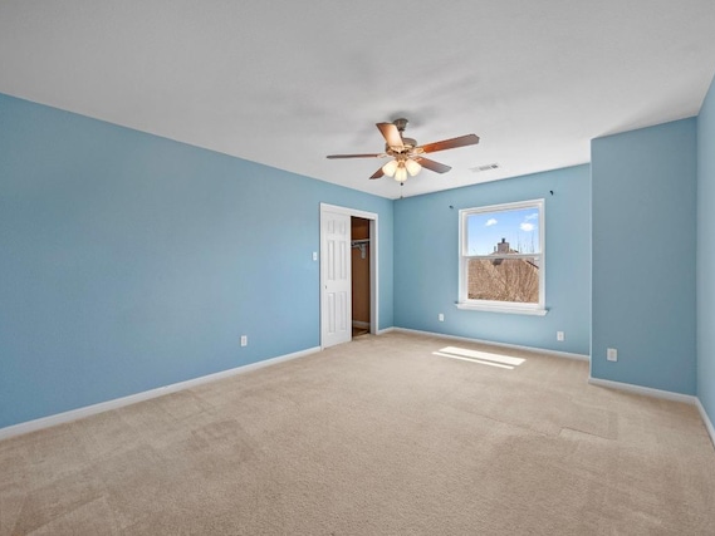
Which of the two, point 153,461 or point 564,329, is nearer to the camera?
point 153,461

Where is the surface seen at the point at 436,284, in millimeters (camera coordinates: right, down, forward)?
(1351, 278, 5772)

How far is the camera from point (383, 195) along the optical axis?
5958 mm

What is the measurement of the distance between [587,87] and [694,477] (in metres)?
2.61

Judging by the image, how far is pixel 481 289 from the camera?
5.38 metres

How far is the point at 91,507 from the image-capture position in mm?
1768

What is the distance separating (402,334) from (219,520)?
180 inches

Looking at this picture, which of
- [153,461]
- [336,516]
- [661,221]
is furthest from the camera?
[661,221]

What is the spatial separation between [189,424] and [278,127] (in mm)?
2649

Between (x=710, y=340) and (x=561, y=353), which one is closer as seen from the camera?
(x=710, y=340)

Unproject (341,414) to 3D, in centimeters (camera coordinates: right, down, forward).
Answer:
(-14, 123, 282)

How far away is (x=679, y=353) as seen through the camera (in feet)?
10.1

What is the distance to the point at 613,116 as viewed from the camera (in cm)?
295

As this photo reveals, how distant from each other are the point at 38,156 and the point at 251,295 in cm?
224

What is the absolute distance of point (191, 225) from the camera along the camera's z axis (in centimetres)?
352

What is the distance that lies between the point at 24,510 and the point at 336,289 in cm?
390

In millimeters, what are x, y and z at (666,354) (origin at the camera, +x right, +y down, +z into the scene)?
(2869, 804, 3141)

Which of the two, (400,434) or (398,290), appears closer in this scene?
(400,434)

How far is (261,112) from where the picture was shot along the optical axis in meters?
2.82

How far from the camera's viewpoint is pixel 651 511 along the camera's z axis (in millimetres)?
1715

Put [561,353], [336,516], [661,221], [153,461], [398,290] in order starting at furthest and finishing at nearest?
[398,290]
[561,353]
[661,221]
[153,461]
[336,516]

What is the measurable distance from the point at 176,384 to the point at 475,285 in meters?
4.34

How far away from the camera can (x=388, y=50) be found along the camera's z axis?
2037mm
